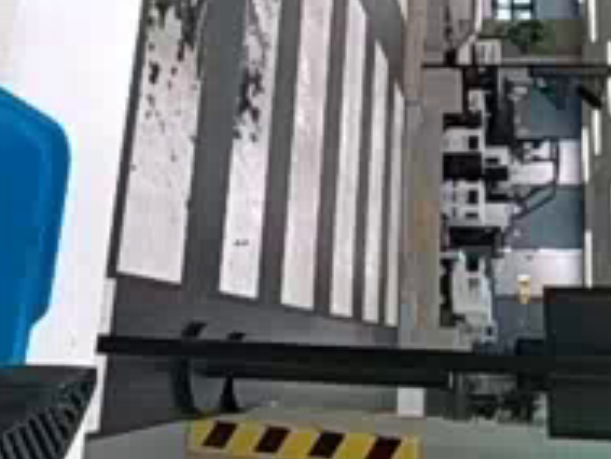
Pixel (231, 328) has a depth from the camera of 2.85 metres.
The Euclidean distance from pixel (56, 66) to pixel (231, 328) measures 2.35 metres.
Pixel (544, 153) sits 9.76 metres from the camera.
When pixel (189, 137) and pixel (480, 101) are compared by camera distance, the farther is pixel (480, 101).
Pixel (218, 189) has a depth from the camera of 2.69 metres.
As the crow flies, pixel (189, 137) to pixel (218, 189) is 0.31 metres.
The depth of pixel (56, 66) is 0.55 metres.
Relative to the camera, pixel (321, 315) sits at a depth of 4.09 metres.
